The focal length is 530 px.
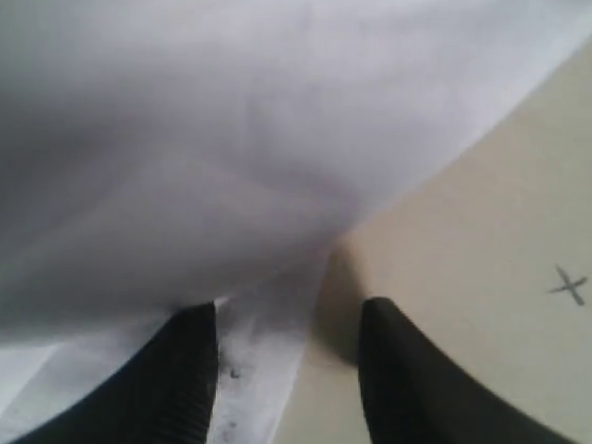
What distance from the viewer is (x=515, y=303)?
119 millimetres

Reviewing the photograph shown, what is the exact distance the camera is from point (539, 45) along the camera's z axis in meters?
0.120

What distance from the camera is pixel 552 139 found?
0.120 meters

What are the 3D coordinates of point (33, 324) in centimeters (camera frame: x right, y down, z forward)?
(-5.9, 2.3, 12.0)

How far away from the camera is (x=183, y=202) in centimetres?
11.9

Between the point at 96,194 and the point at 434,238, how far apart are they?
0.253 ft

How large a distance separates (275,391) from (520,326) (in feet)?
0.185

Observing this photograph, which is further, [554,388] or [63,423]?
[554,388]

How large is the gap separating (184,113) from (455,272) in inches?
2.79

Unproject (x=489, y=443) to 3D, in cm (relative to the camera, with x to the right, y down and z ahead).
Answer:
(2.4, 2.7, 6.8)

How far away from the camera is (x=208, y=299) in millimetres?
120

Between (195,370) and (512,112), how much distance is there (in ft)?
0.288

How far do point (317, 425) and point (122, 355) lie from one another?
0.152 feet

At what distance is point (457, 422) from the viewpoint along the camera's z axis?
0.073 metres

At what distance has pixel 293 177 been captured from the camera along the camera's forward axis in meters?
0.119

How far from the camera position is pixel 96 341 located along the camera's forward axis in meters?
0.120

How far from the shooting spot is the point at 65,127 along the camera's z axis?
0.117 meters

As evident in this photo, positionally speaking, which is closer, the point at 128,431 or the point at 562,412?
the point at 128,431

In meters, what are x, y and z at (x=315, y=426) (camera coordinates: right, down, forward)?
(0.004, 0.045, 0.121)

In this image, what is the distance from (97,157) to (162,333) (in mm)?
45

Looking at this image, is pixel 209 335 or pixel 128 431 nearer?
pixel 128 431
